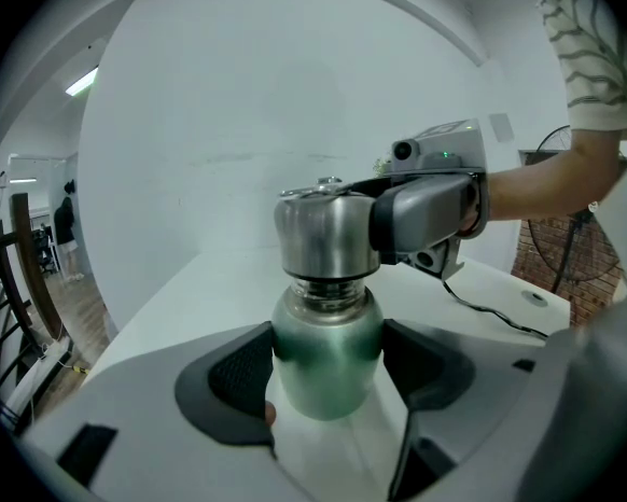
Compared with the steel lid near x=321, y=232, pixel x=357, y=152 is farther from the lens by forty centimetres.
For pixel x=232, y=212 versus pixel x=316, y=389, the deeper object is pixel x=232, y=212.
Looking through the camera, pixel x=234, y=141 is about forty centimetres away.
The depth of pixel x=190, y=169 is forty centimetres.
Along the camera's viewing axis, pixel x=412, y=233 is five centimetres out.
